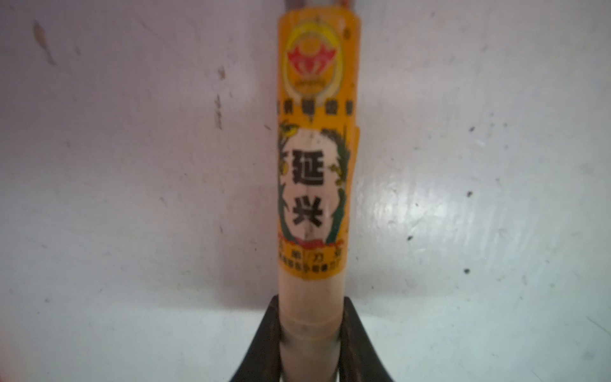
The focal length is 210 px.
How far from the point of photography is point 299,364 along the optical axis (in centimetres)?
7.4

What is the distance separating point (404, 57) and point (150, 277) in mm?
129

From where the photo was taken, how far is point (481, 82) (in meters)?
0.065

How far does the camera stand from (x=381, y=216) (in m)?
0.083

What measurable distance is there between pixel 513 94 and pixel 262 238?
9.7cm

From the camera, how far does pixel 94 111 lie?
0.240 ft

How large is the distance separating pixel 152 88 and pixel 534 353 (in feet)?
0.643

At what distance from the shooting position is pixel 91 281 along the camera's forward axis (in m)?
0.099

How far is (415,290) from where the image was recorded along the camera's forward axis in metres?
0.094

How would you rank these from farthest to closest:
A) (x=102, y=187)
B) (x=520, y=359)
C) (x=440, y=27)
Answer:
(x=520, y=359) → (x=102, y=187) → (x=440, y=27)

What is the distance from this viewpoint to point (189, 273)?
9.6cm

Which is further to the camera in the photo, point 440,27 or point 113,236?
point 113,236

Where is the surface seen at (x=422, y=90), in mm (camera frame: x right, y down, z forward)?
(37, -28, 67)

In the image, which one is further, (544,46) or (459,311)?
(459,311)

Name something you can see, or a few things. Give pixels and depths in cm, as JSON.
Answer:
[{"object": "pale wood sickle handle", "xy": [312, 165], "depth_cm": 5.4}]

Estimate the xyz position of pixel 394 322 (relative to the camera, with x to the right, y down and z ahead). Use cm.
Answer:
(4.2, 6.0, 10.1)

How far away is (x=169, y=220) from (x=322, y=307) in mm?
68

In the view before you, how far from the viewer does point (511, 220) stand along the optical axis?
0.080 meters
